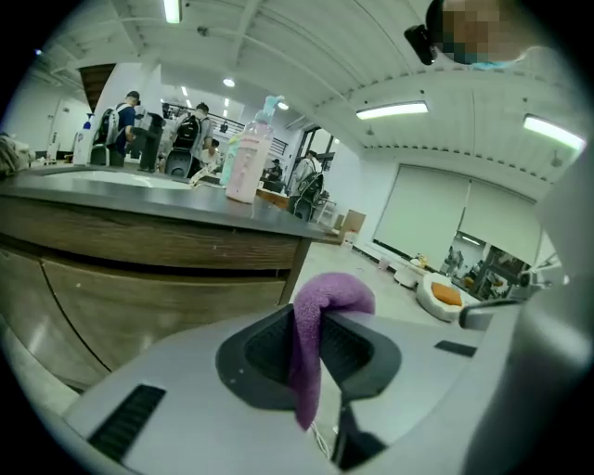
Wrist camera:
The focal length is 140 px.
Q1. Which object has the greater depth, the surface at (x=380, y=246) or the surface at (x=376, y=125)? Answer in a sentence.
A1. My answer is the surface at (x=380, y=246).

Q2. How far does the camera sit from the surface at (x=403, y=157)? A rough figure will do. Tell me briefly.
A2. 9 feet.

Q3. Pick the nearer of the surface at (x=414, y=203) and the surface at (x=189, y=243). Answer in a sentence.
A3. That's the surface at (x=189, y=243).

